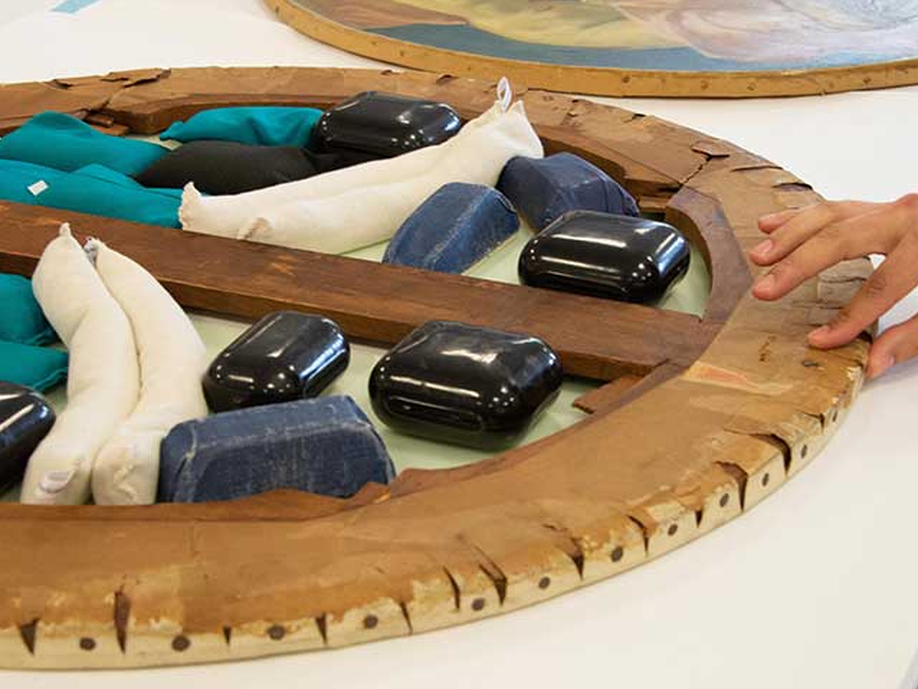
camera range to the white fabric sandbag at (324, 183): 4.9 ft.
camera range to the blue denim weight at (272, 452): 4.0 ft.
camera range to the green padded cloth at (52, 192): 5.0 ft.
object length the blue denim weight at (272, 452): 0.4 ft.
